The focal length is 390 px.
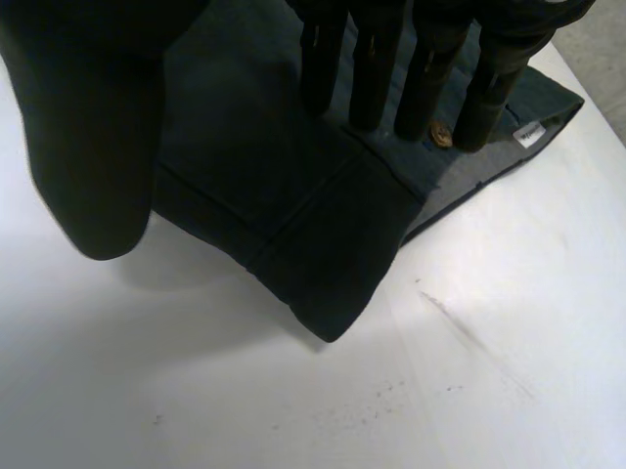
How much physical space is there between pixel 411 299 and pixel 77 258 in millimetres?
137

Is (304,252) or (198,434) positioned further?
(304,252)

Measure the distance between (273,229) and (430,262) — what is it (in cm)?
9.4

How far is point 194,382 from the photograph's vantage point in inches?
4.67

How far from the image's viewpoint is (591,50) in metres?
0.568

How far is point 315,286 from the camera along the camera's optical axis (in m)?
0.148

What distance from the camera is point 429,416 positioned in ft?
0.510

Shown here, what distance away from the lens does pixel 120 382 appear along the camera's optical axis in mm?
109

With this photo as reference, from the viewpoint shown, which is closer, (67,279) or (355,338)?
(67,279)

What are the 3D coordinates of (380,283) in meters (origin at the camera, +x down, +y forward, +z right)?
(0.024, 0.176, 0.033)

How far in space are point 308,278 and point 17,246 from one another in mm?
94

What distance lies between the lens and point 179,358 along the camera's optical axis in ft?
0.393

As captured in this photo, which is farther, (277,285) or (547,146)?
(547,146)

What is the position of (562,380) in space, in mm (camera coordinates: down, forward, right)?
(82, 209, 139)

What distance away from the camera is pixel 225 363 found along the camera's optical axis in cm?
12.6

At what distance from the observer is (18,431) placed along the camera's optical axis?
95 mm

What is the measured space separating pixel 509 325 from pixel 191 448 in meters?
0.173
